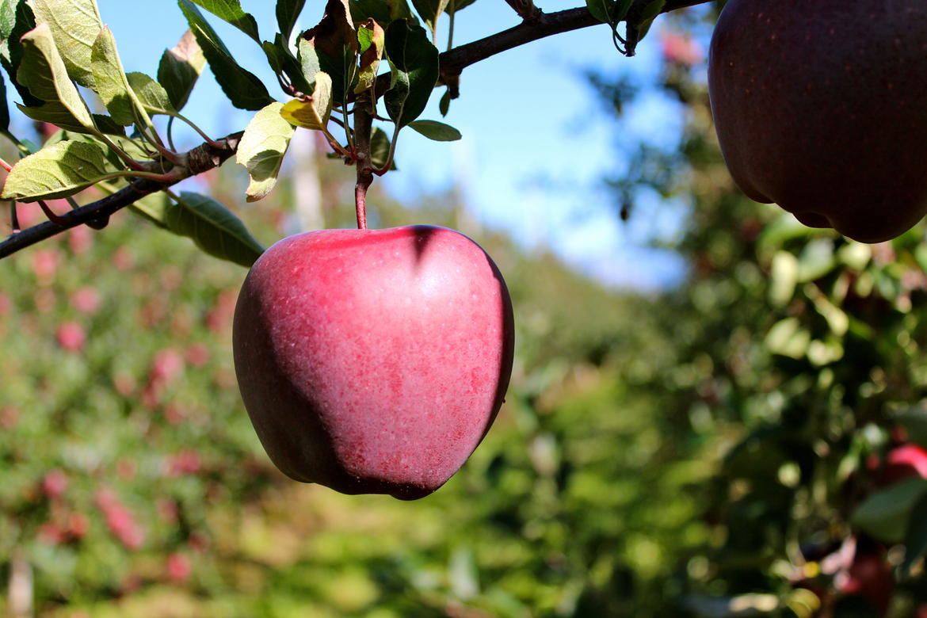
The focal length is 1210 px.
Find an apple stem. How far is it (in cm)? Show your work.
Pixel: (364, 153)
Endpoints: (361, 229), (365, 92)
Size in pixels = sqrt((365 - 361)^2 + (229 - 92)^2) = 137 px
True size: about 3.9 cm
Distance = focal length * true size / size in pixels = 1210 * 3.9 / 137 = 34.4 cm
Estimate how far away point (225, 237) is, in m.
0.392
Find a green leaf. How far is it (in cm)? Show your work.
Pixel: (51, 82)
Endpoints: (27, 32), (74, 130)
Size in pixels = sqrt((74 - 27)^2 + (130 - 32)^2) = 109 px
True size: about 2.8 cm
Distance = focal length * true size / size in pixels = 1210 * 2.8 / 109 = 31.1 cm
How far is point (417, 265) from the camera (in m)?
0.349
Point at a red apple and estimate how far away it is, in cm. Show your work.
Pixel: (375, 356)
Endpoints: (244, 398), (511, 312)
Size in pixels = sqrt((511 - 244)^2 + (398 - 312)^2) = 281 px
True size: about 8.1 cm
Distance = focal length * true size / size in pixels = 1210 * 8.1 / 281 = 34.9 cm
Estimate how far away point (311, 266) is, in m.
0.347
